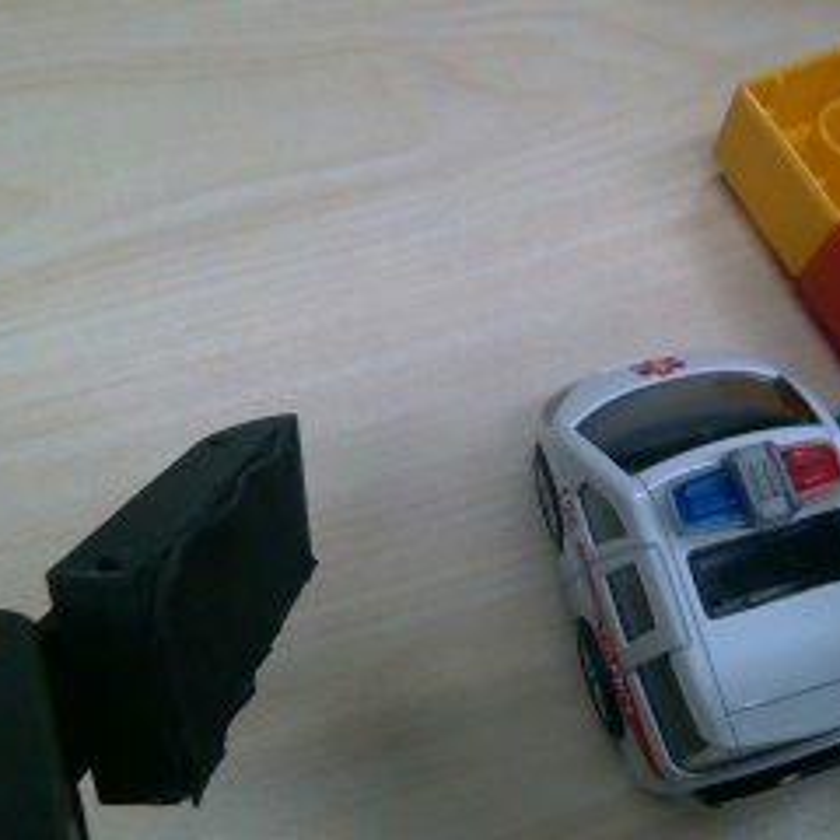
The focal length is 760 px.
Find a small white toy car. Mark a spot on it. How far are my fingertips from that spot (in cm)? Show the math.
Where the fingertips would meet: at (599, 470), depth ≈ 11.4 cm
Small white toy car: at (722, 579), depth ≈ 9.0 cm
Forward = object depth − fingertip depth = 9.0 − 11.4 = -2.4 cm
Right of the fingertips ≈ 1.3 cm
Down from the fingertips ≈ 1.1 cm
Straight-line distance = √(forward² + right² + down²) = √((-2.4)² + 1.3² + 1.1²) = 2.9 cm
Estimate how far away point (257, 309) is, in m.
0.140
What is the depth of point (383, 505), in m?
0.128
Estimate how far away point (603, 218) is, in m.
0.150
